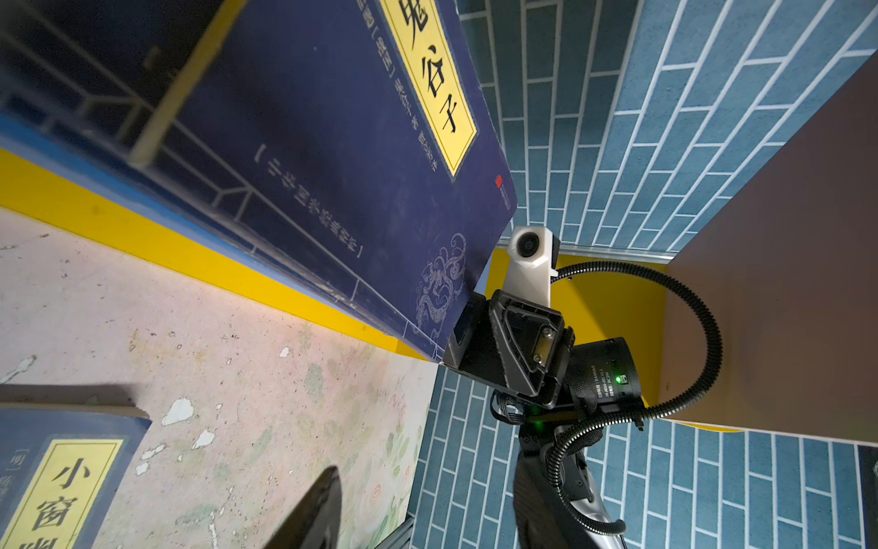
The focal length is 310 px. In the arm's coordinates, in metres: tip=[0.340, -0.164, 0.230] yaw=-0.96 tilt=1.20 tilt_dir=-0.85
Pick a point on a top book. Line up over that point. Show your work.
Top book: pixel (315, 136)
Spot straight below the gripper: (48, 347)
Offset right in the picture ≈ 0.024 m
Offset up in the picture ≈ 0.092 m
Picture right, in the arm's axes = (cos(yaw), sin(yaw)) = (cos(-0.96), sin(-0.96)) = (0.574, -0.819)
Picture up, in the arm's axes = (-sin(yaw), cos(yaw)) = (0.819, 0.574)
Move = offset right × picture right + offset up × picture up = 0.024 × (0.574, -0.819) + 0.092 × (0.819, 0.574) = (0.089, 0.033) m
Goal = tip + move = (0.340, -0.164) + (0.089, 0.033) = (0.429, -0.131) m
Length of the move = √(0.089² + 0.033²) = 0.095 m
Already lined up (within 0.02 m)? 0.095 ≥ 0.02, so no
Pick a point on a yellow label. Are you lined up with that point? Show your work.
Yellow label: pixel (425, 42)
Spot straight below the gripper: (48, 347)
Offset right in the picture ≈ 0.081 m
Offset up in the picture ≈ 0.130 m
Picture right, in the arm's axes = (cos(yaw), sin(yaw)) = (cos(-0.96), sin(-0.96)) = (0.574, -0.819)
Picture up, in the arm's axes = (-sin(yaw), cos(yaw)) = (0.819, 0.574)
Move = offset right × picture right + offset up × picture up = 0.081 × (0.574, -0.819) + 0.130 × (0.819, 0.574) = (0.153, 0.008) m
Goal = tip + move = (0.340, -0.164) + (0.153, 0.008) = (0.493, -0.156) m
Length of the move = √(0.153² + 0.008²) = 0.153 m
Lined up (within 0.02 m)? 0.153 ≥ 0.02, so no
